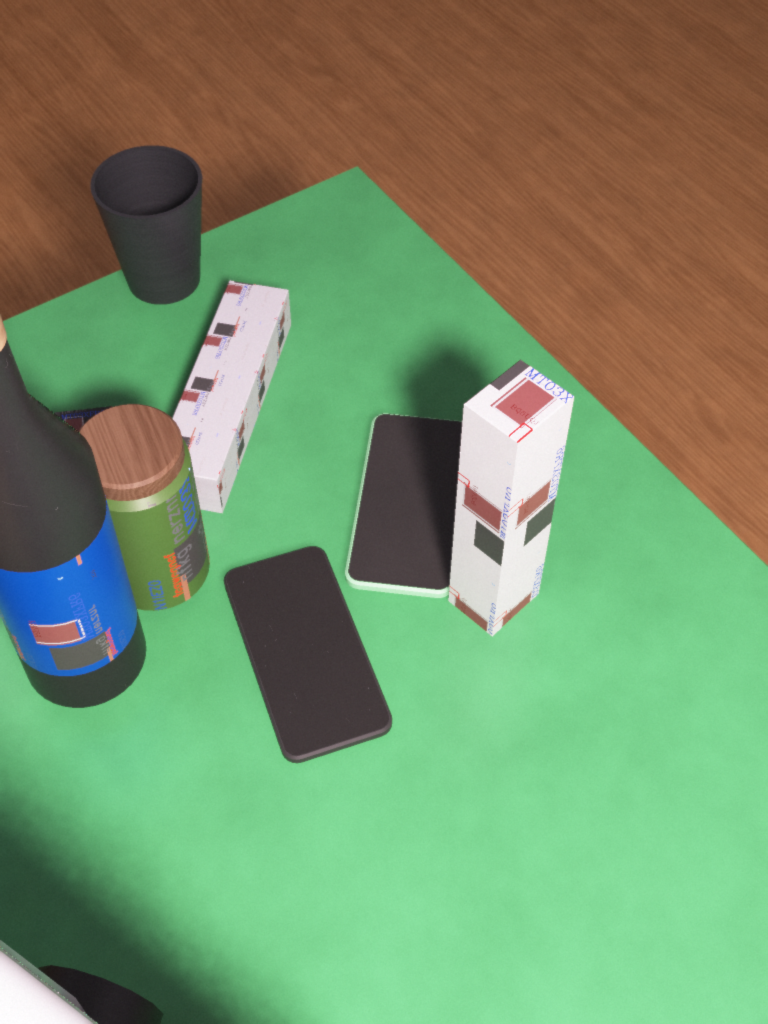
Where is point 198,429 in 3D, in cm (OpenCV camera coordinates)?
(-12.5, -5.6, 88.7)

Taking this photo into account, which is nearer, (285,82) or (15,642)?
(15,642)

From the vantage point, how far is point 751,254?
2.374 meters

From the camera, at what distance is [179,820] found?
0.762 meters

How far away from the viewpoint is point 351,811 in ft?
2.511

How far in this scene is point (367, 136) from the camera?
2.569 m

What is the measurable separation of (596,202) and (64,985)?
2.112 metres

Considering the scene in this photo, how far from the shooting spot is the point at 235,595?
33.21 inches

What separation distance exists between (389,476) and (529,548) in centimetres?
14.8

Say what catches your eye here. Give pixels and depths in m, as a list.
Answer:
- box (506, 493): 0.717 m

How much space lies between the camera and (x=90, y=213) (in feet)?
7.986

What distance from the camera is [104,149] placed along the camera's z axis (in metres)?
2.543

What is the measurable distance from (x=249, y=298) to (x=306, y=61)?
75.45 inches

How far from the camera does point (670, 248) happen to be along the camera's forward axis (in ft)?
7.816

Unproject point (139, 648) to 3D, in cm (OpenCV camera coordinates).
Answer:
(-15.1, 8.4, 80.8)

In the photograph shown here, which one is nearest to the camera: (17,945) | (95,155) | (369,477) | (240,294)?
(17,945)

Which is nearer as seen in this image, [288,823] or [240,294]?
[288,823]

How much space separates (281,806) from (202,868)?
0.057 metres
